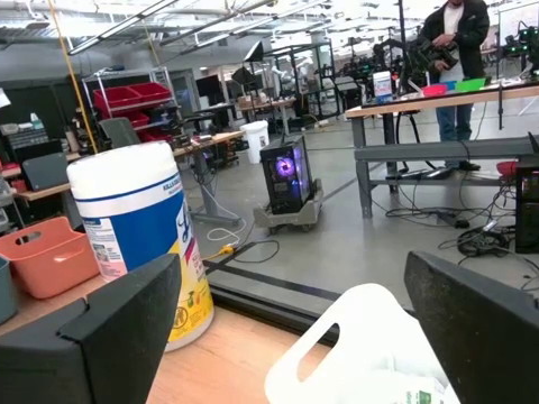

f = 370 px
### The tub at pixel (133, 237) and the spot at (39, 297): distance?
35.1 cm.

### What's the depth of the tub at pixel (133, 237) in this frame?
32.9 cm.

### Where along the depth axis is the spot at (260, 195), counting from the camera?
317.2 cm.

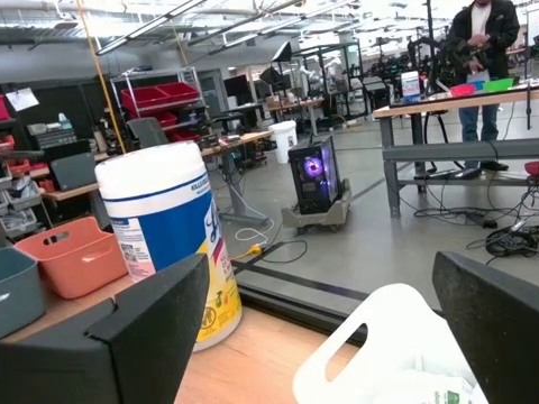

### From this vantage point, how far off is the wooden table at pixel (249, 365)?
36.6 cm.

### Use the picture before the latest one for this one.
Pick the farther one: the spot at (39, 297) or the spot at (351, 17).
The spot at (351, 17).

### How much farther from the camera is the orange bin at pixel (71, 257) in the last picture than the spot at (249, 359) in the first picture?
19.8 cm.

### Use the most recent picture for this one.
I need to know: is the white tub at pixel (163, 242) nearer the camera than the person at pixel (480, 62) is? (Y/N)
Y.

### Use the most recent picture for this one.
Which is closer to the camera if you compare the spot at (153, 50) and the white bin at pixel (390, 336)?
The white bin at pixel (390, 336).

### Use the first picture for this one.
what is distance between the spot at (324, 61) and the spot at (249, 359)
456.1 cm.

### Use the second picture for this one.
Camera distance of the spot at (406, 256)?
189.7 cm.

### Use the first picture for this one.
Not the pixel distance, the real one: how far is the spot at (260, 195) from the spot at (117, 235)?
284.7 cm.

